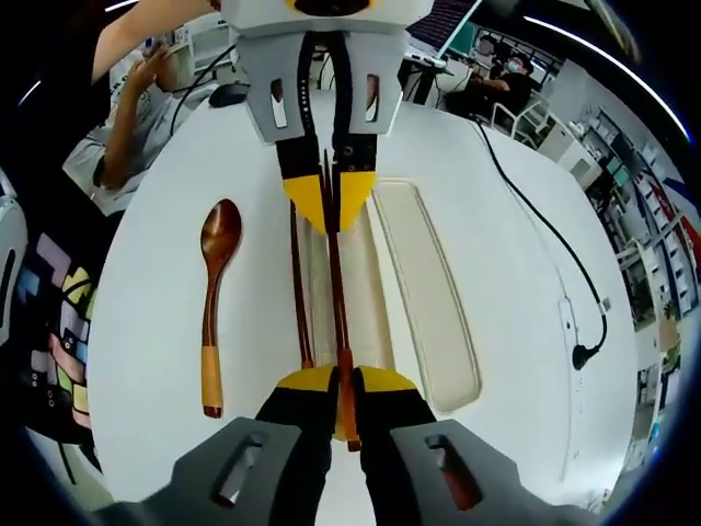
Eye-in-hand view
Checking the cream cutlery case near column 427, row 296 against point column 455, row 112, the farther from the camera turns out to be point column 455, row 112.
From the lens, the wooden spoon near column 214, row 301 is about 15.6 cm away.
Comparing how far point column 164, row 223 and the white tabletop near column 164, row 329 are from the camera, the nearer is the white tabletop near column 164, row 329.
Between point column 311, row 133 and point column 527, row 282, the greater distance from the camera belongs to point column 527, row 282.
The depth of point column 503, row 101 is 120.4 cm.
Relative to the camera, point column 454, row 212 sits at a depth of 24.7 cm.
